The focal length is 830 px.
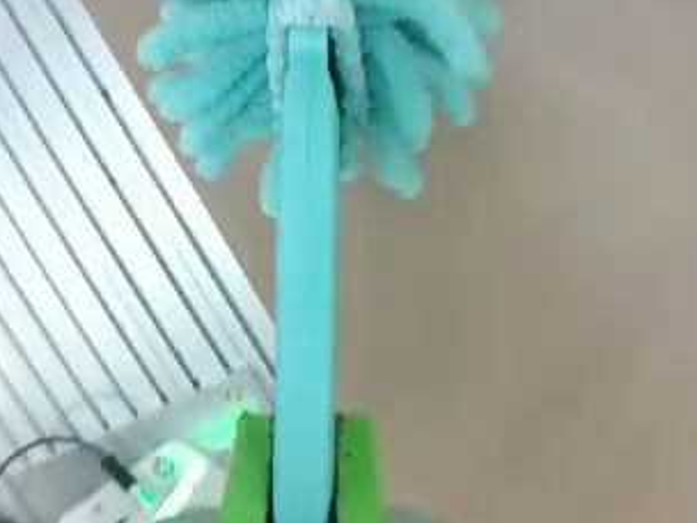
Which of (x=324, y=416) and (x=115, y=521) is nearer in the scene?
(x=324, y=416)

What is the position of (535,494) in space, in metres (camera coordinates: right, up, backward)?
(0.107, -0.131, -0.449)

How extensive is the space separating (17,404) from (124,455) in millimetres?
103

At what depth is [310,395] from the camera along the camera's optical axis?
120mm

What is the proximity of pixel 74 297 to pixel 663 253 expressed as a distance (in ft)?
1.37

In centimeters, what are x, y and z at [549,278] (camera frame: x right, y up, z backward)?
(10.2, -0.9, -41.1)

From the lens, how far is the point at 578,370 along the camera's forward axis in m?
0.42

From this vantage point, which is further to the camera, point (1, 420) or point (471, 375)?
point (1, 420)

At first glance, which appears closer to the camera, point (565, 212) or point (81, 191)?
point (565, 212)

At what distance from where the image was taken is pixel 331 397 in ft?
0.40

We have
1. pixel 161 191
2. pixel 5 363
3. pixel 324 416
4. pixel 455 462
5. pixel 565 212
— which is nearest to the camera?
pixel 324 416

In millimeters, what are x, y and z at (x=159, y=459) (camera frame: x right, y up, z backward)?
(-141, -152, -606)

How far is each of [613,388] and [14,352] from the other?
1.482 feet

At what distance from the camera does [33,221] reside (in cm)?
58.4

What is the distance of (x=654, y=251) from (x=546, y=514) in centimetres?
16.3

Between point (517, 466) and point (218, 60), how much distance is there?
14.29 inches

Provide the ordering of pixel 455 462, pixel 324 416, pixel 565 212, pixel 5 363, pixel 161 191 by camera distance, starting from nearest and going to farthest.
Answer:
pixel 324 416 → pixel 565 212 → pixel 455 462 → pixel 161 191 → pixel 5 363

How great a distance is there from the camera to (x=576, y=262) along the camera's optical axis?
40.7 cm

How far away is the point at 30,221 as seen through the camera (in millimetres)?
585

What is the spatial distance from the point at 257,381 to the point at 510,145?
0.29 metres

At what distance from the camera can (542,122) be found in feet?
1.27

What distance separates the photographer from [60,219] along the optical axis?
22.92 inches

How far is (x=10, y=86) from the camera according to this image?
555 millimetres
